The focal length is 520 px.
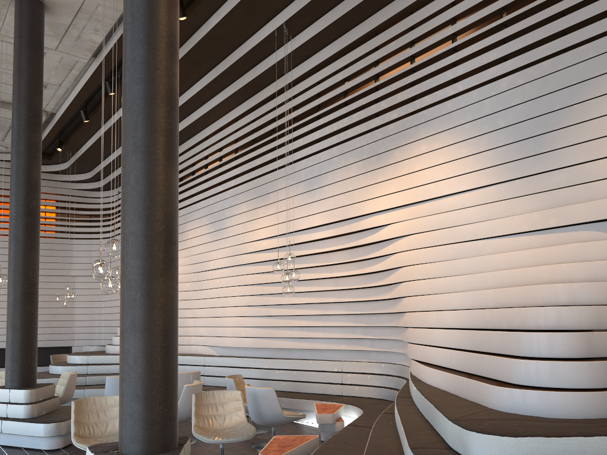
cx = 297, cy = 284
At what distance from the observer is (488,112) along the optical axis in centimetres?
532

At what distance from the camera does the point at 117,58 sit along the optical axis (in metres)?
8.75

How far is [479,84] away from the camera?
545 centimetres

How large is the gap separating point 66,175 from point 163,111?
505 inches

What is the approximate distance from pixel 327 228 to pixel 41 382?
239 inches

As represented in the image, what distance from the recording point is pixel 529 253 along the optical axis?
4.75 metres

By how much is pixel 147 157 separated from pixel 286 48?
504 cm

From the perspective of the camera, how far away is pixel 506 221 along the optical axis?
5.08m

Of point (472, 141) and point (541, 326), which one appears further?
point (472, 141)

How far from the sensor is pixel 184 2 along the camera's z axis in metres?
7.44

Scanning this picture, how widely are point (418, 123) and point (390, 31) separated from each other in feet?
4.62

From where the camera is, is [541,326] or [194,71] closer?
[541,326]

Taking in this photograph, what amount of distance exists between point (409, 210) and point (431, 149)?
0.73 metres

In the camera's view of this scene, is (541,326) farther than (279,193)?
No

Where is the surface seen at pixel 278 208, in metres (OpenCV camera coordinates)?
(-0.29, -1.18, 8.22)

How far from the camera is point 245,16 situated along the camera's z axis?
23.8 ft

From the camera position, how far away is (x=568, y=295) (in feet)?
13.1

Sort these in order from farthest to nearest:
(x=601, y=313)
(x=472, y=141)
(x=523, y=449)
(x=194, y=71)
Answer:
(x=194, y=71)
(x=472, y=141)
(x=601, y=313)
(x=523, y=449)

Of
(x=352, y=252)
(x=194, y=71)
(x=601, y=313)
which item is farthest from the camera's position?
(x=194, y=71)

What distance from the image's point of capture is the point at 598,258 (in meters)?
4.26

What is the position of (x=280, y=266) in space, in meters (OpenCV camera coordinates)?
(-0.22, -0.23, 6.97)

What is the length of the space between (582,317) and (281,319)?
17.6ft

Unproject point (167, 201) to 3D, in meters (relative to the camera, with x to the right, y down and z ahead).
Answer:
(-0.85, -0.55, 3.44)
